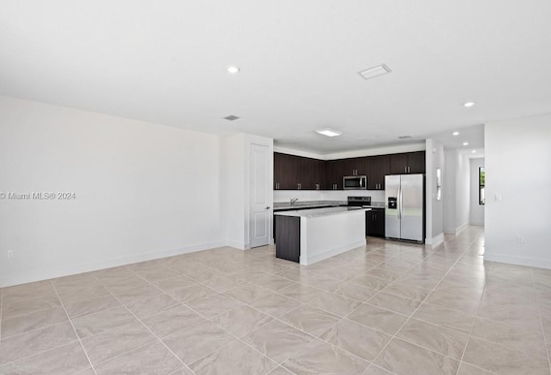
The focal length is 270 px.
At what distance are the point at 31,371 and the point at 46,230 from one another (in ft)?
9.27

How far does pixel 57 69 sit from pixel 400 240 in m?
7.80

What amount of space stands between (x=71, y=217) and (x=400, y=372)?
4917 mm

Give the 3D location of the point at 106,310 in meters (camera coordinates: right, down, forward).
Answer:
(-1.94, 1.41, 2.91)

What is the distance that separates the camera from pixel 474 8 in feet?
6.79

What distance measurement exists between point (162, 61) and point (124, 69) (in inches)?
20.2

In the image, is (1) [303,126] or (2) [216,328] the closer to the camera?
(2) [216,328]

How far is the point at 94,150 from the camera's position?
177 inches

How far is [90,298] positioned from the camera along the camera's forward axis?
3223 millimetres

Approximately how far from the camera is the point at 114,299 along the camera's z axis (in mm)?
3204

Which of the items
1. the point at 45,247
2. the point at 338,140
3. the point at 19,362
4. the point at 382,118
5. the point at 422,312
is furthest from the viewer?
the point at 338,140

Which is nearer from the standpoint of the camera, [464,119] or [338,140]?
[464,119]

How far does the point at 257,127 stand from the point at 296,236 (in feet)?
7.92

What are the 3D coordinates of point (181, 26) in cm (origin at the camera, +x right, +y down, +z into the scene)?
(-78, -132, 221)

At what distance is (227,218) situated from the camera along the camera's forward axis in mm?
6455

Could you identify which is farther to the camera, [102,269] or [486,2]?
[102,269]

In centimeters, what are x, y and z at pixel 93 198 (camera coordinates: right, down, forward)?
(-316, 19, 448)

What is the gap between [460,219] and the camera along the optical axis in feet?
30.8

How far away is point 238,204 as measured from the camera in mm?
6193

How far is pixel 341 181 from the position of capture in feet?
29.2

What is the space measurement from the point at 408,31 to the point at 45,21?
296cm

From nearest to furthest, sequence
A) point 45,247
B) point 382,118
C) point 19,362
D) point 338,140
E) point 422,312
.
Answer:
point 19,362 < point 422,312 < point 45,247 < point 382,118 < point 338,140

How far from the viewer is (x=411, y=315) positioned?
2.90m
